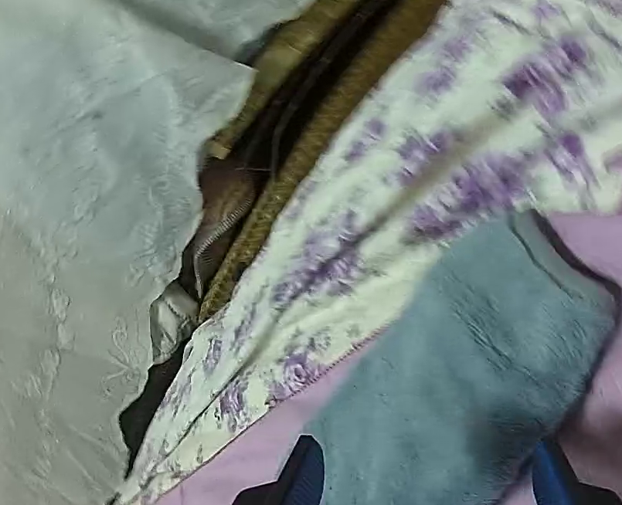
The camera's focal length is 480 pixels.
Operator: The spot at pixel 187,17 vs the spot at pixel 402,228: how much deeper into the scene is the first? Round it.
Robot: 20 centimetres
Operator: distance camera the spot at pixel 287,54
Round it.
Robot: 48 centimetres
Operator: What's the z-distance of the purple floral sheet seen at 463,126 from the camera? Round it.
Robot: 21 centimetres
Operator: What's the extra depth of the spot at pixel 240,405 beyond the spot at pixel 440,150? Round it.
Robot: 11 centimetres
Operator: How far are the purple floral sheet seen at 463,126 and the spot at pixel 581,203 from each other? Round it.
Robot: 8 centimetres
